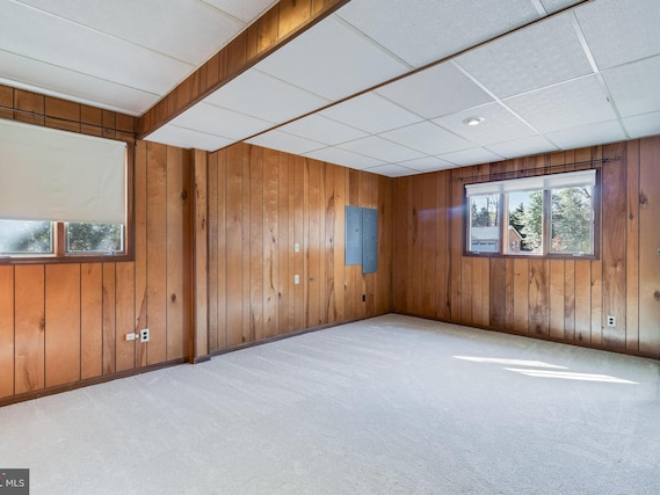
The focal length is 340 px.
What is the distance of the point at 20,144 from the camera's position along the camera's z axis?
276cm

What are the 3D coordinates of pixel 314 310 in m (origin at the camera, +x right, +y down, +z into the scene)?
(-0.23, 0.94, 5.15)

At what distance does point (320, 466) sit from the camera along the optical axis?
202 centimetres

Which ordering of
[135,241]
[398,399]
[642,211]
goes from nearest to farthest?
[398,399] → [135,241] → [642,211]

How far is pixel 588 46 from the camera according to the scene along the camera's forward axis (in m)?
2.16

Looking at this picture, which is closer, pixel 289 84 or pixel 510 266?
pixel 289 84

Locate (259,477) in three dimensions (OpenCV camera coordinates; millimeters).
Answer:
(-399, 1289, 1915)

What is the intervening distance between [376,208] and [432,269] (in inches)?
57.0

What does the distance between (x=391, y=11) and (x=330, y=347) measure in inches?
141

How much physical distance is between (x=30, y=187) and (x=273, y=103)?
2170 millimetres

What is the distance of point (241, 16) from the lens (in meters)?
1.93

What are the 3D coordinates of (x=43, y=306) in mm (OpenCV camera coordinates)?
(-2468, 509, 2882)

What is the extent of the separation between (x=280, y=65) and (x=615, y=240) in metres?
4.42

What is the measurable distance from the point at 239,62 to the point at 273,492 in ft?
8.15

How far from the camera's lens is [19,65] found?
2.41 metres

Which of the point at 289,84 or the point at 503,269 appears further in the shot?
the point at 503,269

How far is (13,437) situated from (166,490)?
1.34 meters

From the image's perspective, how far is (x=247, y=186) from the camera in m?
4.32

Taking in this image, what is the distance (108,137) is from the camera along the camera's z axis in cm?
323

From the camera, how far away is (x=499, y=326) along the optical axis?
5198 mm

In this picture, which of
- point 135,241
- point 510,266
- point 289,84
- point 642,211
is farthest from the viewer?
point 510,266

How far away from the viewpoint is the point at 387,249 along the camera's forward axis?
254 inches

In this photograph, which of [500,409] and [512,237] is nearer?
[500,409]
